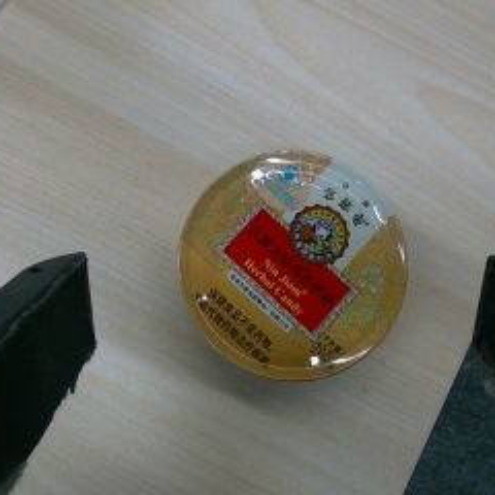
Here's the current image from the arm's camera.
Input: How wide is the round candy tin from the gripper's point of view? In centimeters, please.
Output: 6.8
